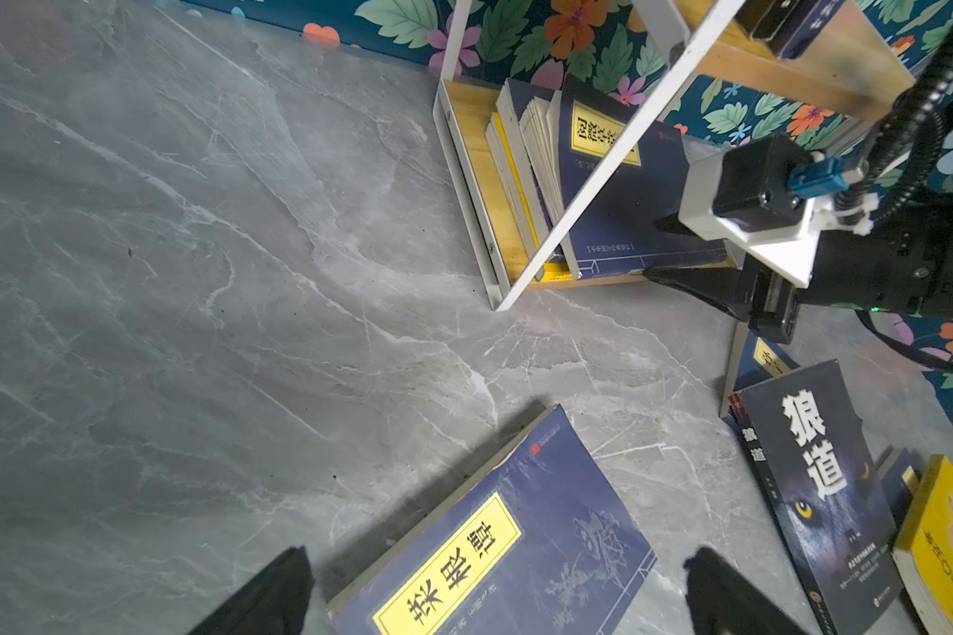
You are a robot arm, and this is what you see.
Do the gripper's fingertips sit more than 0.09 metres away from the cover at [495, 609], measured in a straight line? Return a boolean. True
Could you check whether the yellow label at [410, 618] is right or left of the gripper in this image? Left
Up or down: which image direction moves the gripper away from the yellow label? Up
